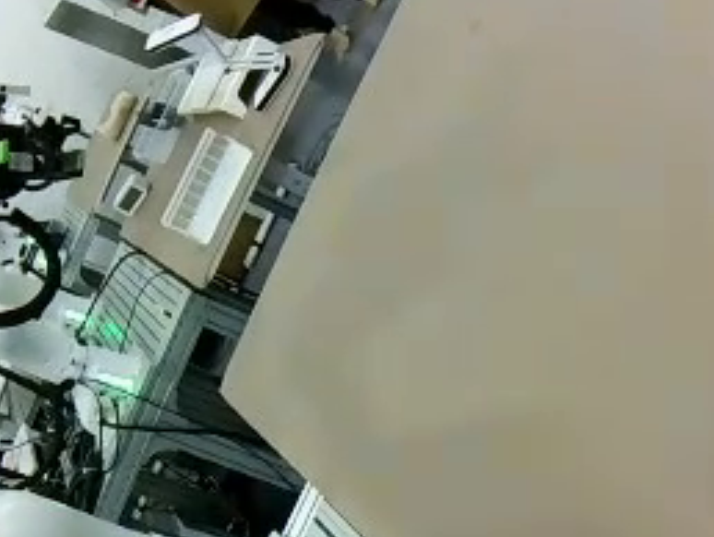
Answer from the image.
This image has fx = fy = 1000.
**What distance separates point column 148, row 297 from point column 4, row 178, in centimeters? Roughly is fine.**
They're about 132 cm apart.

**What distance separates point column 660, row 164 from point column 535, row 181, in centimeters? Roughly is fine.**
They're about 15 cm apart.

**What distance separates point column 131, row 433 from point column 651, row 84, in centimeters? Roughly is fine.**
They're about 163 cm apart.

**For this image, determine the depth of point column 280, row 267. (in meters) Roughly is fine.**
Approximately 1.25 m.

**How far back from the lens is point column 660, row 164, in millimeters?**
Close to 684 mm.

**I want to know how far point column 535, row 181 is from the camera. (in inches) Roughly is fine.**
Point column 535, row 181 sits about 32 in away.

